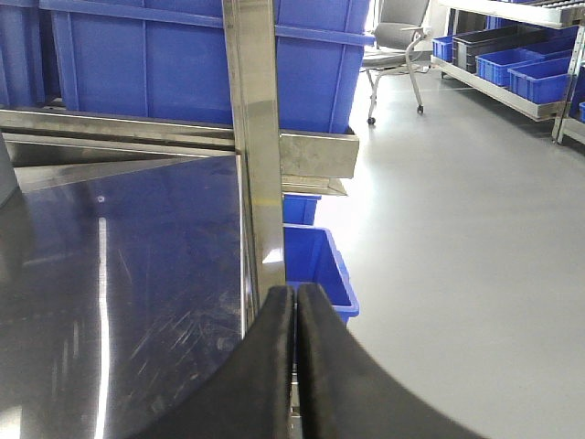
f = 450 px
upright post (x, y) ... x=256, y=137
the spot at pixel x=307, y=223 camera depth ... 1.40 m
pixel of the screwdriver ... no screwdriver in view
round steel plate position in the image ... not in the image
